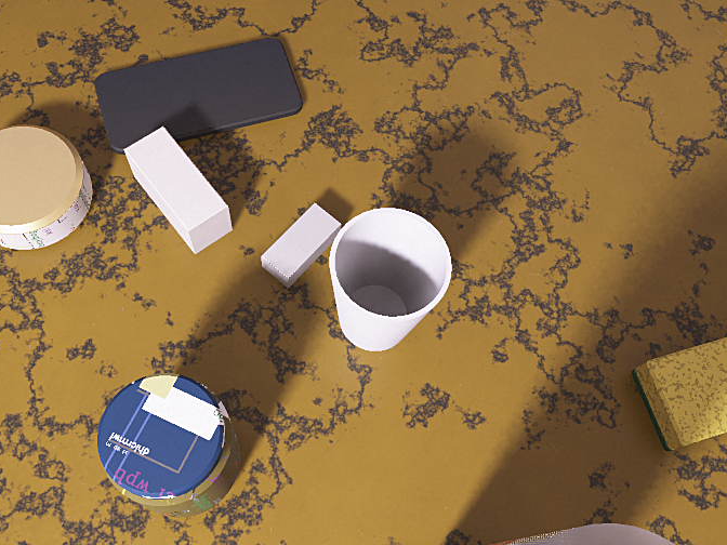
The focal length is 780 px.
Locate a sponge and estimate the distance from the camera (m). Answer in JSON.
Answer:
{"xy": [713, 388], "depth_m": 0.525}

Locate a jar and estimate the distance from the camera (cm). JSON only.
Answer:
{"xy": [169, 444], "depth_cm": 41.0}

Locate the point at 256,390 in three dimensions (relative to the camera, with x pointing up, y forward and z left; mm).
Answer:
(-80, 527, 72)

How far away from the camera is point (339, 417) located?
52.5 cm

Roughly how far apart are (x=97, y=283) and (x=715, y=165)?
19.18 inches

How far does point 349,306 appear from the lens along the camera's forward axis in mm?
452

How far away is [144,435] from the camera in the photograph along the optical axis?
410 millimetres

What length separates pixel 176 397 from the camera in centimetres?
41.9

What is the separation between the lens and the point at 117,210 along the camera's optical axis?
0.568m

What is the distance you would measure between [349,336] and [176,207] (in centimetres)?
14.7

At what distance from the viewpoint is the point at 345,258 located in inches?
19.55

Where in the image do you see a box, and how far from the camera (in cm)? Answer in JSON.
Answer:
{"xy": [179, 189], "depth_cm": 53.3}

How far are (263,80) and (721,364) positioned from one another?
0.397 m

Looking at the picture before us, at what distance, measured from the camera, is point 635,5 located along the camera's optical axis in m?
0.681

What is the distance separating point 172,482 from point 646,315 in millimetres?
360

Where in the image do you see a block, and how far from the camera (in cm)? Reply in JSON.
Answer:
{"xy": [301, 244], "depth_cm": 54.8}

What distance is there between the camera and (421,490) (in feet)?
1.679

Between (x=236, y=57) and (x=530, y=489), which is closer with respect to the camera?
(x=530, y=489)

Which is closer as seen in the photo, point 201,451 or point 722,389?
point 201,451

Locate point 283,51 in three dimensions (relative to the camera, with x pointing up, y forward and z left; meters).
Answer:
(0.177, 0.622, 0.064)

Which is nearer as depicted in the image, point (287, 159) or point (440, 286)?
point (440, 286)
